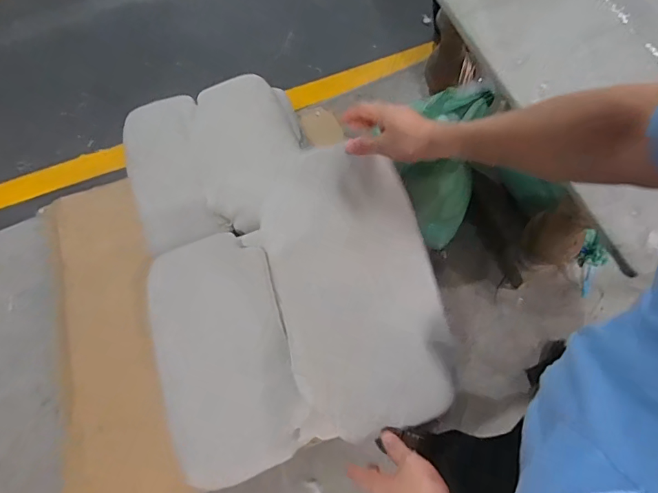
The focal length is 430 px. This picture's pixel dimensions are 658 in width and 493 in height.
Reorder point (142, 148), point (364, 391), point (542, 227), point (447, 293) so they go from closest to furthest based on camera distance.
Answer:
point (364, 391) → point (542, 227) → point (142, 148) → point (447, 293)

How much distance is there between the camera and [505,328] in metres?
1.320

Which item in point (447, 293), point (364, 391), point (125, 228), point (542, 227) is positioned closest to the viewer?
point (364, 391)

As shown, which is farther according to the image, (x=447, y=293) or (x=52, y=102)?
(x=52, y=102)

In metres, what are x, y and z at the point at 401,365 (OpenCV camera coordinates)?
(0.107, 0.172, 0.640)

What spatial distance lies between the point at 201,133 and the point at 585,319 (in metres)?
1.224

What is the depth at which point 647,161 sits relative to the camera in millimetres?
383

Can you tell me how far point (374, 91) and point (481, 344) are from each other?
990 millimetres

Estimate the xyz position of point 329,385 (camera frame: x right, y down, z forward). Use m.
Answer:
(0.002, 0.190, 0.614)

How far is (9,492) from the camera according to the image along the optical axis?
136.0cm

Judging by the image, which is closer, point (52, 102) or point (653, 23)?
point (653, 23)

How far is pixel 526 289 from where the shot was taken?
1.341 meters

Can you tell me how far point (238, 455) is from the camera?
0.809m

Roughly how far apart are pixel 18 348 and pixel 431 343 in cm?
145.3

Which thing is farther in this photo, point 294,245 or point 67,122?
point 67,122

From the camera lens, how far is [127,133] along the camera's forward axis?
1.160 m

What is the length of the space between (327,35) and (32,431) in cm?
198.2

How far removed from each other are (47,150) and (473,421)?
6.192ft

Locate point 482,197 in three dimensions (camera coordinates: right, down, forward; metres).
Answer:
(0.490, -0.156, 1.349)

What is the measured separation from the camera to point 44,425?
1420 millimetres

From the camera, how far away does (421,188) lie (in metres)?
1.149

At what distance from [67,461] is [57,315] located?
46.2 cm

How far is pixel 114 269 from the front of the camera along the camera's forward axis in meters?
1.593
